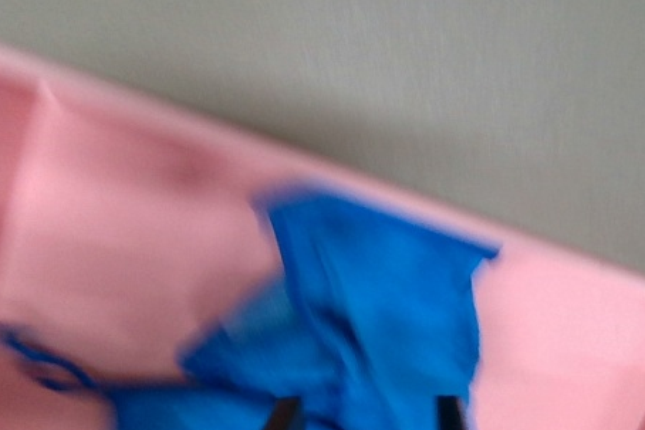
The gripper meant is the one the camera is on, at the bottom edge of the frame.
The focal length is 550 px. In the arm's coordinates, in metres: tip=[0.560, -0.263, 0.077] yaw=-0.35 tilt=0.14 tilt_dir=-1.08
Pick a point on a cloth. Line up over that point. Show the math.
Cloth: at (372, 324)
Spot straight below the gripper: (362, 365)
Offset right in the picture ≈ 0.004 m
Offset up in the picture ≈ 0.018 m
Picture right, in the arm's axes = (cos(yaw), sin(yaw)) = (cos(-0.35), sin(-0.35)) = (0.939, -0.343)
Picture up, in the arm's axes = (-sin(yaw), cos(yaw)) = (0.343, 0.939)
Move = offset right · picture right + offset up · picture up = 0.004 · (0.939, -0.343) + 0.018 · (0.343, 0.939) = (0.010, 0.016) m
Goal = tip + move = (0.560, -0.263) + (0.010, 0.016) = (0.570, -0.247) m
Distance to move = √(0.010² + 0.016²) = 0.019 m
Lined up already (within 0.02 m)? 0.019 < 0.02, so yes
